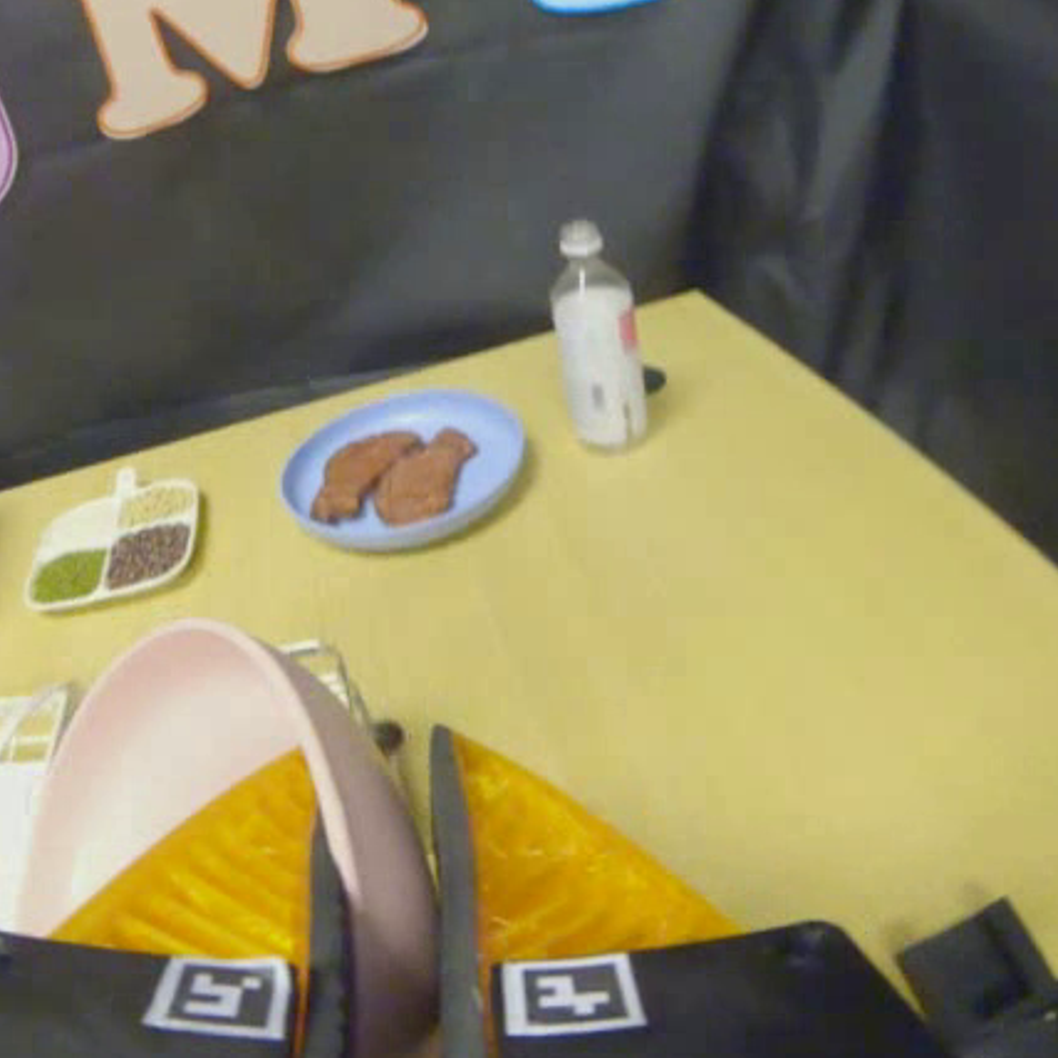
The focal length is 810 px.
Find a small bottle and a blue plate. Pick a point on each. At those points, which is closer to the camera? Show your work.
Small bottle: pixel (593, 291), depth ≈ 56.2 cm
Blue plate: pixel (449, 407), depth ≈ 71.4 cm
Compare the depths: 56.2 < 71.4
Closer to the camera: small bottle
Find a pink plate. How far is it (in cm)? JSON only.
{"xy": [120, 791], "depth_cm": 21.3}
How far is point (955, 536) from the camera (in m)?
0.45
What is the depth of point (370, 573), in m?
0.58
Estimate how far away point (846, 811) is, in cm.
31.5
